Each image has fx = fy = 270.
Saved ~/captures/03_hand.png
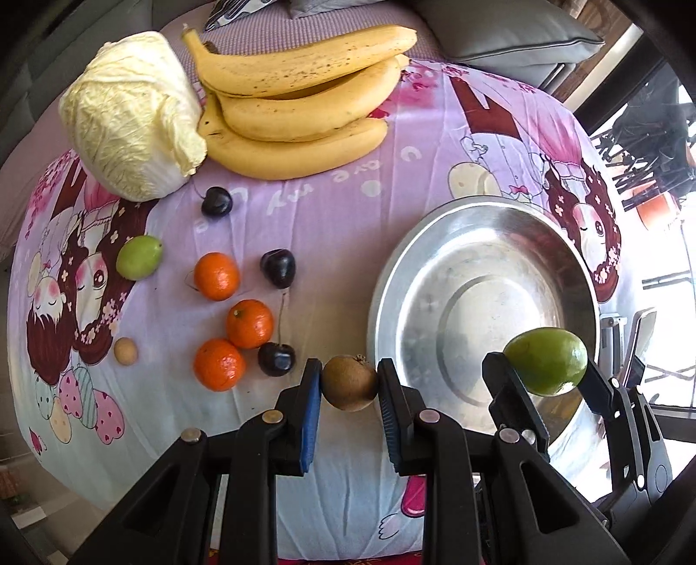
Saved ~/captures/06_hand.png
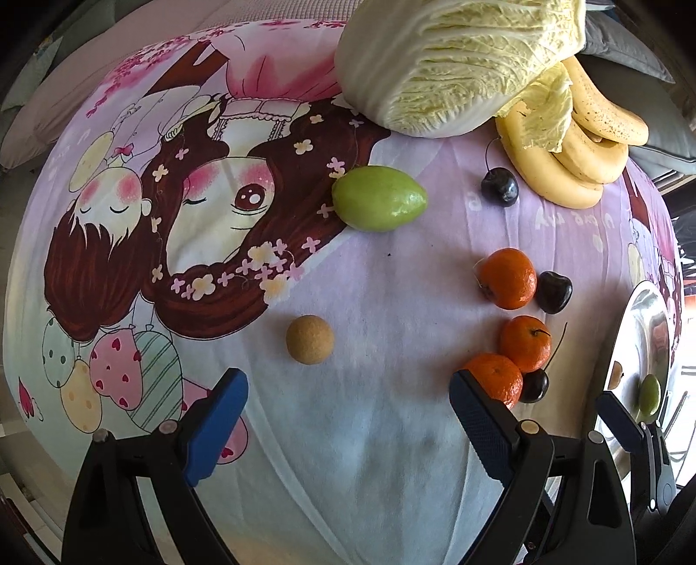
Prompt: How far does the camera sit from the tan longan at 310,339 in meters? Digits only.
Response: 0.110

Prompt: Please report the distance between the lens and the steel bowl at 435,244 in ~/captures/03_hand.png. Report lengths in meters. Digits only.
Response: 0.191

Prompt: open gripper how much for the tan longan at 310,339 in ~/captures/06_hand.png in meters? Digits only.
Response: 0.021

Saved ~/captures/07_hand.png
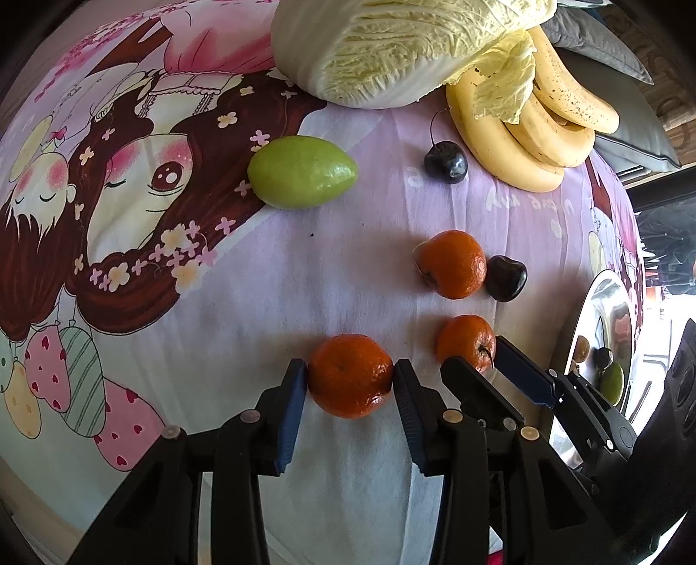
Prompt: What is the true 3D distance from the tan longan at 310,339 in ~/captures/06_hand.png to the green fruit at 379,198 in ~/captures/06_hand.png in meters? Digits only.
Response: 0.067

